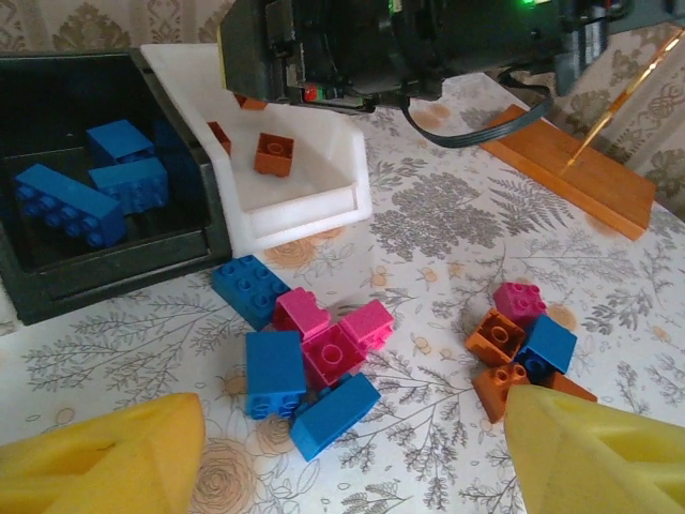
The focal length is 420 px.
**Alignment check: must the white container @ (270, 211) move left or right in the picture to be in line with the fixed gripper?**
right

**If the goal is to move the gripper toward the blue brick @ (67, 203), is the correct sideways direction left or right?**
left

**Can you tell me which way the gripper should slide sideways to avoid the orange brick @ (493, 384)?**
left

**Would a 43 centimetres forward shift leave the gripper's fingertips beyond the blue brick @ (67, 203)?**
yes

